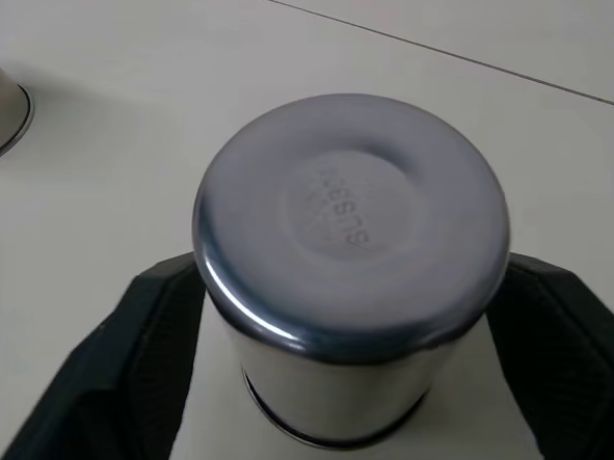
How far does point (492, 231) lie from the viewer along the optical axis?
0.07 meters

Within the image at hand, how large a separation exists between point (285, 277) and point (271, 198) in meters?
0.01

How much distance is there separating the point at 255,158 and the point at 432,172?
3.2 cm

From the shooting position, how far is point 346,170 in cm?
6.8

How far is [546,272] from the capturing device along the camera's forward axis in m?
0.07

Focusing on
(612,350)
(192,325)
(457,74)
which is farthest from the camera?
(457,74)

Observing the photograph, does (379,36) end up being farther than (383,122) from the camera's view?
Yes

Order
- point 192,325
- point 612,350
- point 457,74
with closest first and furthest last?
point 612,350 → point 192,325 → point 457,74

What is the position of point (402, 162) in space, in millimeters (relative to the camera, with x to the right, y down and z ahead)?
(17, -12, 71)

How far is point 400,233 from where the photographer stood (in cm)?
6.3

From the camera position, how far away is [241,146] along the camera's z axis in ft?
0.23

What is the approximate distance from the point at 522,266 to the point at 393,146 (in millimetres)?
34

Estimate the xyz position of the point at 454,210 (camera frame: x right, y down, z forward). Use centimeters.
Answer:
(2.5, -0.3, 7.0)

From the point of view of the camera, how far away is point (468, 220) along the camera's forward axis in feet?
0.23

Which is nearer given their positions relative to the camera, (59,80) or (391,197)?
(391,197)

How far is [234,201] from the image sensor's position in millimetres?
67

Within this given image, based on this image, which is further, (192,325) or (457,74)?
(457,74)

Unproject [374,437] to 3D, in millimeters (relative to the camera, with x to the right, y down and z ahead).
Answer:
(15, 46, 91)

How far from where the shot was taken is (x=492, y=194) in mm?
71

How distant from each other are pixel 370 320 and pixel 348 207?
0.02 meters

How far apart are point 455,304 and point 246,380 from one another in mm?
55

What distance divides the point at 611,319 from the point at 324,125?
2.21 inches

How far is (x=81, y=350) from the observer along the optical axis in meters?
0.06
